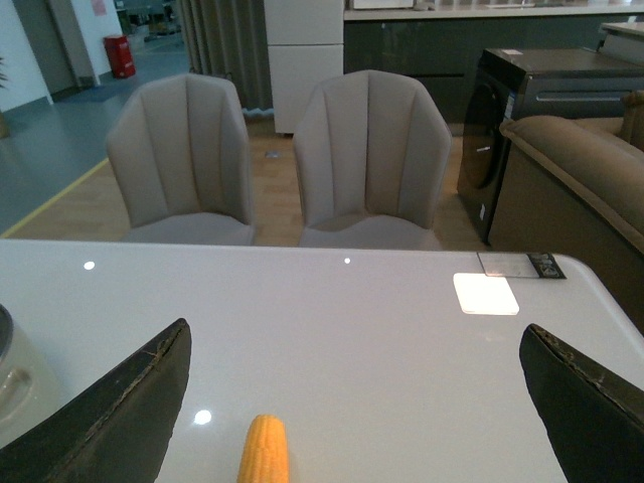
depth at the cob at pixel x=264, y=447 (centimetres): 38.1
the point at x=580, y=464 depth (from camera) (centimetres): 8.0
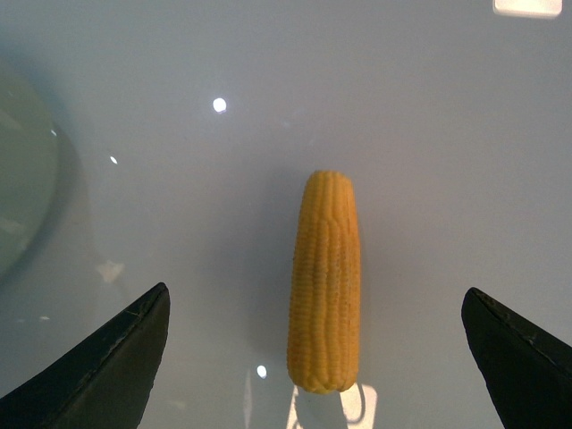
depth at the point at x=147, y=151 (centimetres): 33.3
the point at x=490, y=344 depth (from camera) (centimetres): 8.7
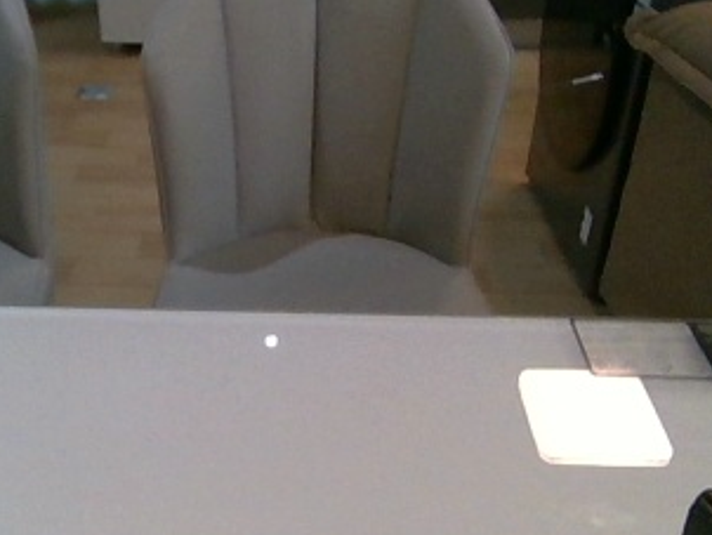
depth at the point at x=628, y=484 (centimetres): 63.8
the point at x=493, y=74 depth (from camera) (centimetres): 117.9
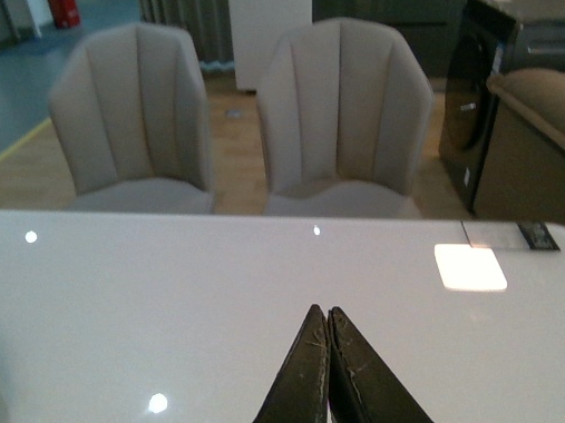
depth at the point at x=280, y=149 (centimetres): 128.7
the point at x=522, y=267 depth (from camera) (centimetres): 65.5
